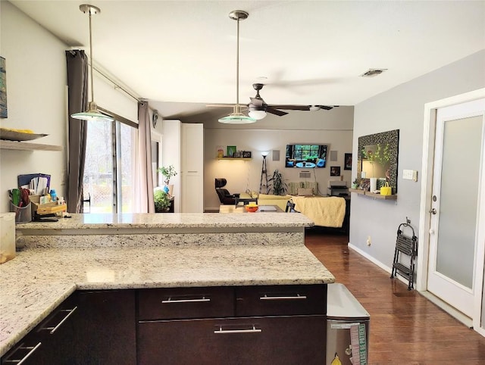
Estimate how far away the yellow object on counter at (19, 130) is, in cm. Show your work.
Edge pixels: (0, 128), (33, 132)
Actual size ≈ 19.1 cm
Size in pixels = √((33 - 0)² + (132 - 128)²) = 33 px
Focal length ≈ 300 px
Distance = focal length × actual size / size in pixels = 300 × 19.1 / 33 = 173.6 cm
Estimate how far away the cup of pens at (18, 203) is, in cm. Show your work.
Edge pixels: (18, 188), (21, 223)
Actual size ≈ 21.5 cm
Size in pixels = √((21 - 18)² + (223 - 188)²) = 35 px
Distance = focal length × actual size / size in pixels = 300 × 21.5 / 35 = 184.3 cm
